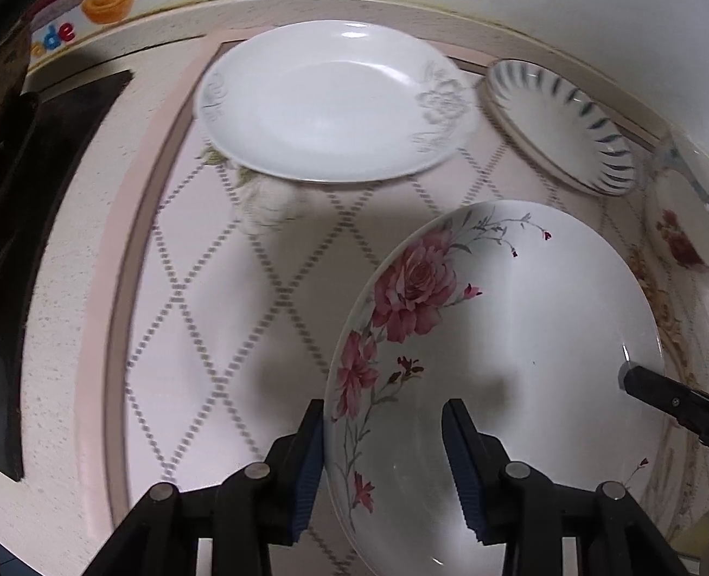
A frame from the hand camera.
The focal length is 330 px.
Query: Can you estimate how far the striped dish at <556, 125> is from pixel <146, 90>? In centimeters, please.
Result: It comes to 42.9 cm.
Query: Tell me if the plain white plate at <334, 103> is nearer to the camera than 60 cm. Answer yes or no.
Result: Yes
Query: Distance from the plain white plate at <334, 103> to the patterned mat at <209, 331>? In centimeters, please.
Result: roughly 20.1 cm
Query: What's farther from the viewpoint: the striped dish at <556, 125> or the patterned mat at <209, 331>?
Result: That's the striped dish.
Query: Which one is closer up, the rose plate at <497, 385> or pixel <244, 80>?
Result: The rose plate at <497, 385>.
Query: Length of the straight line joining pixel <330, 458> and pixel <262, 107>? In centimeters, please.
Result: Just about 26.0 cm.
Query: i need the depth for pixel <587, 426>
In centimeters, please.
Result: It's roughly 14.0 cm from the lens.
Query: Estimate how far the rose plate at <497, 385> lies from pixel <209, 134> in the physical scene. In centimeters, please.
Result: About 23.0 cm apart.
